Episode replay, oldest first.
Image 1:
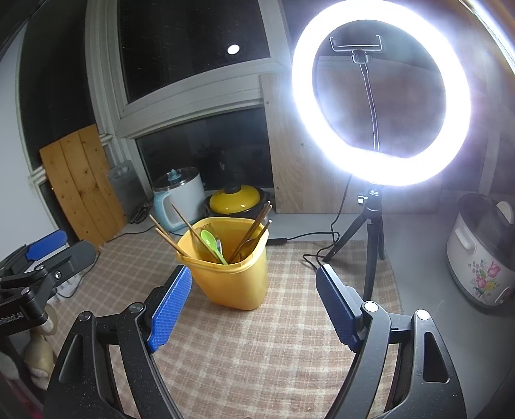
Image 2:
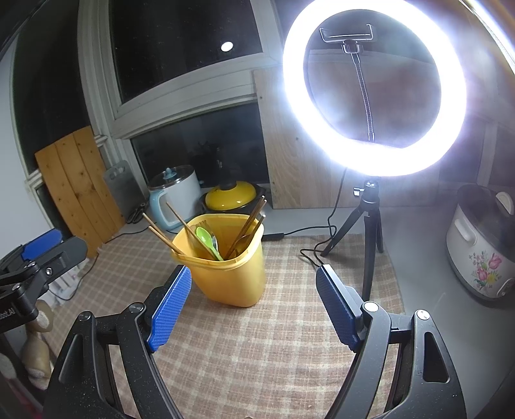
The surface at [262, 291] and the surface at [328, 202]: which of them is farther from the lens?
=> I think the surface at [328, 202].
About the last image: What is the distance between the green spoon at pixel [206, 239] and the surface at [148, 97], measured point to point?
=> The distance is about 550 mm.
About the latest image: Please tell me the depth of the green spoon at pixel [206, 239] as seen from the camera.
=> Maybe 363 mm.
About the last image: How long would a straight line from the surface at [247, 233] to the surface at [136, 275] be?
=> 349 mm or so.
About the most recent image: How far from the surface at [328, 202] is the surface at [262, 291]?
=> Roughly 327 mm.
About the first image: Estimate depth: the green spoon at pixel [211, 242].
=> 366 mm, roughly.
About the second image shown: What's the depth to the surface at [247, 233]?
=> Its depth is about 337 mm.
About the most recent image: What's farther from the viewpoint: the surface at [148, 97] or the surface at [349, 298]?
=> The surface at [148, 97] sits farther back.
